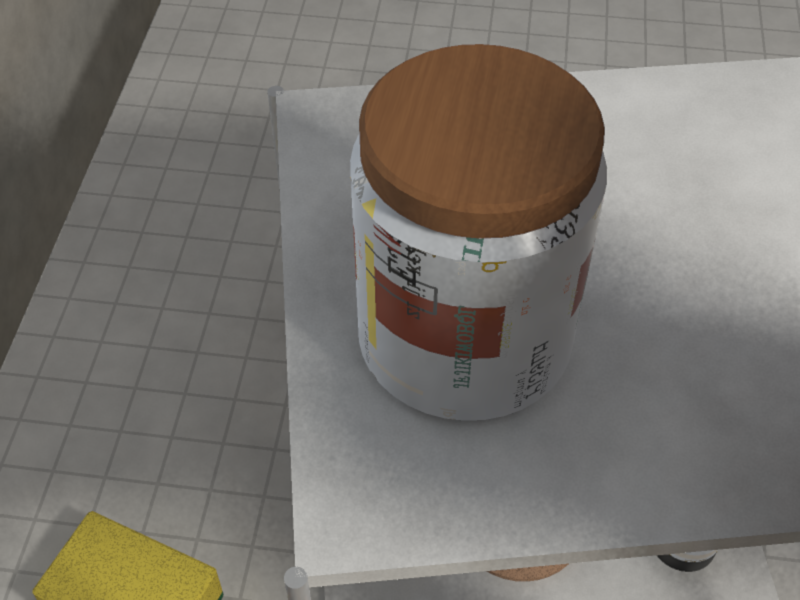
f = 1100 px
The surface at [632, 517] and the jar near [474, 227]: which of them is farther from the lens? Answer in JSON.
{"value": "surface at [632, 517]"}
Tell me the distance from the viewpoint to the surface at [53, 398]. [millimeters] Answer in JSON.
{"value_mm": 808}
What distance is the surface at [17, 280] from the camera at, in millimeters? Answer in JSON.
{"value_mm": 1130}
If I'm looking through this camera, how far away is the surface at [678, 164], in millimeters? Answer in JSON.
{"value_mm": 501}
